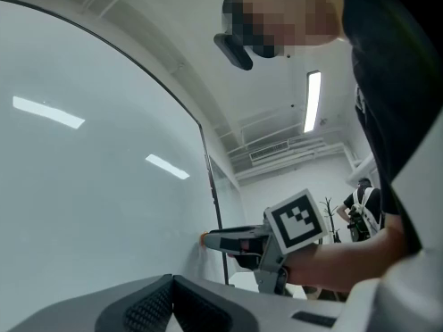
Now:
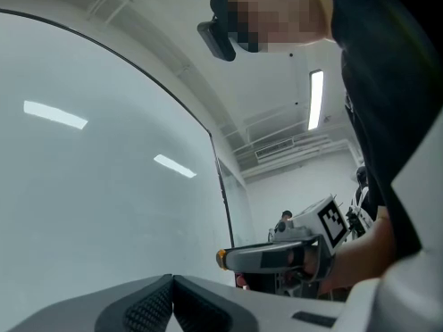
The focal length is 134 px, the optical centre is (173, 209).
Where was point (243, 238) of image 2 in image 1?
hidden
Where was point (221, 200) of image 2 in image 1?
[211, 200]
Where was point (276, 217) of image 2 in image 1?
hidden
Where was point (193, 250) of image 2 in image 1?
[164, 267]
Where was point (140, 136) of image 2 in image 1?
[93, 109]
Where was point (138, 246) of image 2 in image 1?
[61, 265]
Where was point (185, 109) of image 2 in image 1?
[169, 94]
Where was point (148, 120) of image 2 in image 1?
[111, 94]
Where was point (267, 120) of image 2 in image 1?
[262, 122]
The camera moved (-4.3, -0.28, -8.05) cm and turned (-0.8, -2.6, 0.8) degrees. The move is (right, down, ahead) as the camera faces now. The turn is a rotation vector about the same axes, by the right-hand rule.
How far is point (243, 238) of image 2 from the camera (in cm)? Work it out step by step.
Same point in image 1: hidden, so can't triangulate
Depth ≈ 202.3 cm
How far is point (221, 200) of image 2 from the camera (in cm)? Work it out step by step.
Same point in image 1: (211, 200)
Lens distortion: small
Corrected for the turn = (211, 200) rotated by (0.8, 2.6, -0.8) degrees = (218, 197)
Parallax in x = 218 - 221 = -3 px, too small to triangulate
Depth ≈ 43.8 cm
